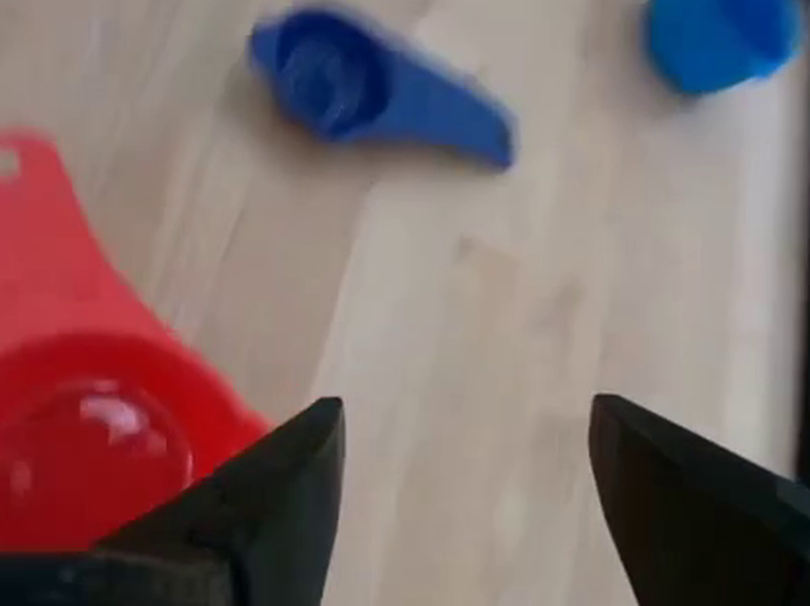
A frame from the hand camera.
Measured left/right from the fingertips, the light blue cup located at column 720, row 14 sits 159mm right.
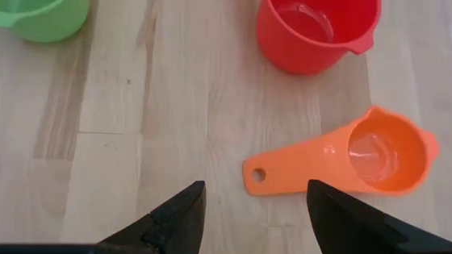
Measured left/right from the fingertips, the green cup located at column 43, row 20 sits 135mm left.
